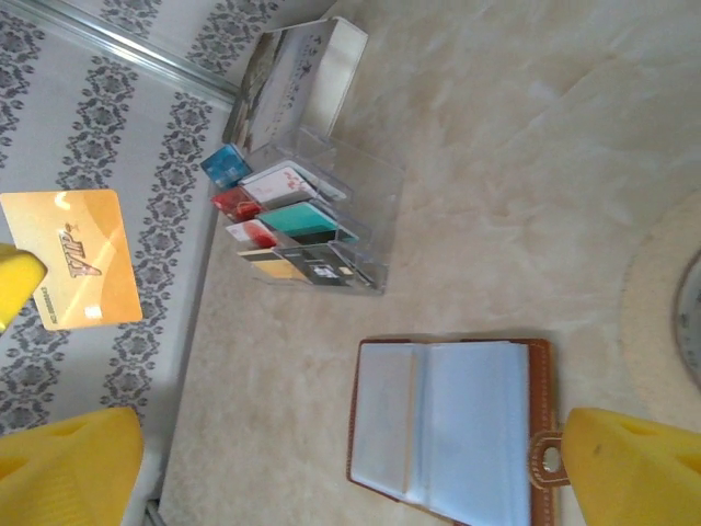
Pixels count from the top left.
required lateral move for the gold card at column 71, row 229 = left
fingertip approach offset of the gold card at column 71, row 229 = 14.6 cm
